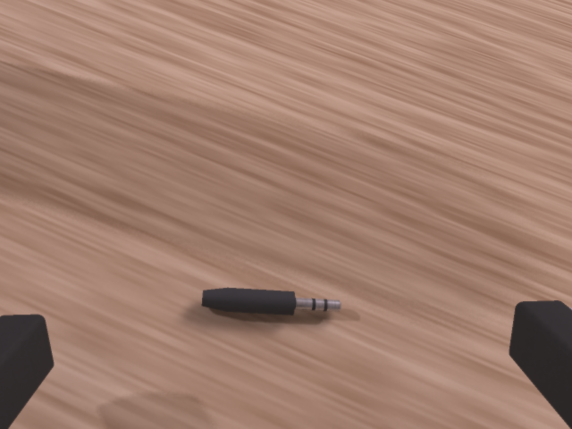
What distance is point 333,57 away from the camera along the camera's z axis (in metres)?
0.205

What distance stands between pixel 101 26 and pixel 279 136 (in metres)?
0.093

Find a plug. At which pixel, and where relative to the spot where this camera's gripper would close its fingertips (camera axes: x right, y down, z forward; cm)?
[264,301], offset (-0.5, -0.2, 2.7)

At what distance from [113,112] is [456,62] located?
0.153 metres

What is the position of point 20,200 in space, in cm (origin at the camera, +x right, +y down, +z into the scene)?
(-8.4, -0.4, 14.3)

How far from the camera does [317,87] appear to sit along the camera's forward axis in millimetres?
193

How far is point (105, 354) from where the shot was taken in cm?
12.2

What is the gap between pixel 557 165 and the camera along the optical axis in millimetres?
189

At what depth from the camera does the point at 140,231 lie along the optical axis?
0.471ft

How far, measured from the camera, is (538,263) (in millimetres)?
161

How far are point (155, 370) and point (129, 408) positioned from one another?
1.1cm

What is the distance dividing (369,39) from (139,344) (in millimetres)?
167

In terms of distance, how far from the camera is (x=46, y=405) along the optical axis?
0.371 feet

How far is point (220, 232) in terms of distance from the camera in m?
0.148

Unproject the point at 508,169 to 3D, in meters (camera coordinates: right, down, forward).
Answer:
(0.086, -0.018, 0.183)
